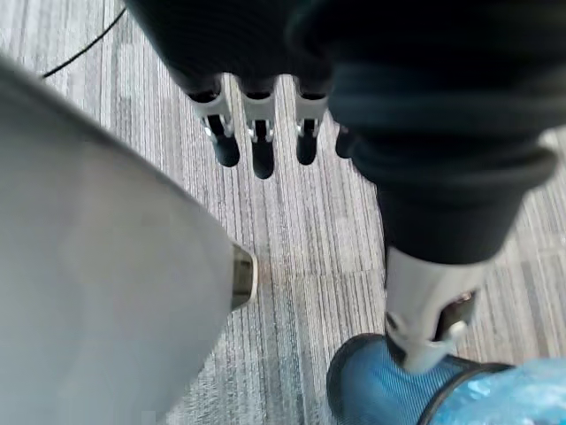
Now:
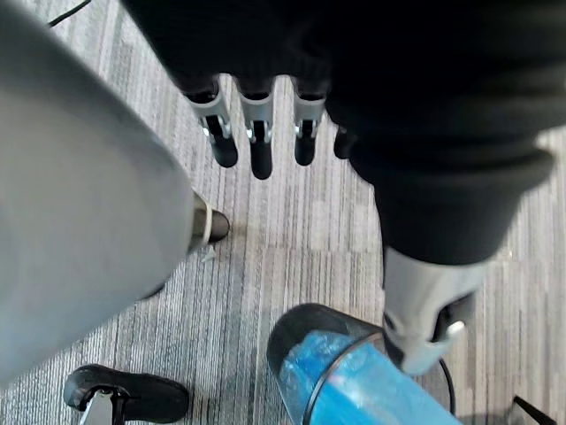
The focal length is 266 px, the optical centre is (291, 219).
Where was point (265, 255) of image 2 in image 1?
[294, 286]
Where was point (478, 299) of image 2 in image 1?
[538, 296]
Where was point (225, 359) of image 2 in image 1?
[270, 411]
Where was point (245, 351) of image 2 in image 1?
[290, 399]
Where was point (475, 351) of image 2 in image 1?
[548, 357]
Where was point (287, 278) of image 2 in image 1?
[323, 308]
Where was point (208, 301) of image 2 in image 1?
[241, 348]
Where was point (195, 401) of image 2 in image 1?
out of view
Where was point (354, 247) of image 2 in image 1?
hidden
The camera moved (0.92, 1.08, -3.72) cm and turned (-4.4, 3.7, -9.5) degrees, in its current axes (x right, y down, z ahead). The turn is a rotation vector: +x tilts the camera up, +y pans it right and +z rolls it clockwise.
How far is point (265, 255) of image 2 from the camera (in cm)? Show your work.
Match in image 1: (294, 286)
Lens distortion: small
Without the rotation = (294, 286) rotated by (4.4, -3.7, 9.5) degrees = (268, 263)
Disparity in y = 263 - 255 = 8 px, too small to triangulate
Depth: about 52.6 cm
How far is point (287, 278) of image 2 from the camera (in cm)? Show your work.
Match in image 1: (323, 308)
Lens distortion: small
Without the rotation = (323, 308) rotated by (4.4, -3.7, 9.5) degrees = (292, 288)
Disparity in y = 288 - 278 = 10 px
Pixels from centre = 288 - 219 = 69 px
Depth = (focal length * move down - pixels from centre * move ahead) / disparity = (266 * 1.08 - 69 * (-3.72)) / 10 = (287.28 - (-256.68)) / 10 = 543.96 / 10 = 54.4 cm
